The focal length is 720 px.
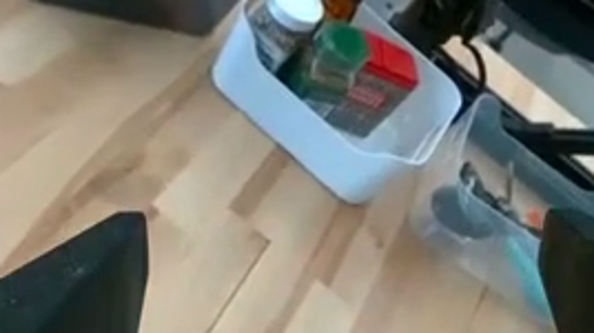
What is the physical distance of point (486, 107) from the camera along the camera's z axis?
68.6 centimetres

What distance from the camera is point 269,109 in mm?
600

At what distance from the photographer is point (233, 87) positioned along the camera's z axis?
60.8 cm

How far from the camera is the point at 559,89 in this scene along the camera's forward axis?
2602 mm

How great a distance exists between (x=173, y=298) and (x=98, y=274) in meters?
0.42

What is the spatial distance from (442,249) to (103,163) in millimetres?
304

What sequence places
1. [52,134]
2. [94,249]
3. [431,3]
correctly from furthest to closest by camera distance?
[431,3] → [52,134] → [94,249]

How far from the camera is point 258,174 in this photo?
59.1 centimetres

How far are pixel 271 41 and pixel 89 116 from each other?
15.2cm

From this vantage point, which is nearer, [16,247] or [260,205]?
[16,247]

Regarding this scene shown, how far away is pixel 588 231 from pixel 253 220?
474mm

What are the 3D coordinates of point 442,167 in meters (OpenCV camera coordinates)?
(0.142, 0.000, 0.711)

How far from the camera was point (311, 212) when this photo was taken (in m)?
0.60

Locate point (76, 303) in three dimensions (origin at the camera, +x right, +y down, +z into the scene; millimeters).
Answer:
(-24, 15, 80)

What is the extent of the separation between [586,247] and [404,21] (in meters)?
0.67

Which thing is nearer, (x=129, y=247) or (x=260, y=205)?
(x=129, y=247)

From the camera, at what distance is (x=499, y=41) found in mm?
2277

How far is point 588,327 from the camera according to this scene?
0.10m

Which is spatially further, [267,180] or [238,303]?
[267,180]

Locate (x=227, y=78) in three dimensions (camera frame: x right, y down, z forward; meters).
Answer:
(-0.060, -0.075, 0.605)

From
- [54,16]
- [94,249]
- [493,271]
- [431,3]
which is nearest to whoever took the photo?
[94,249]

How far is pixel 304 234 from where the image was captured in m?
0.58

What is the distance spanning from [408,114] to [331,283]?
0.19 m
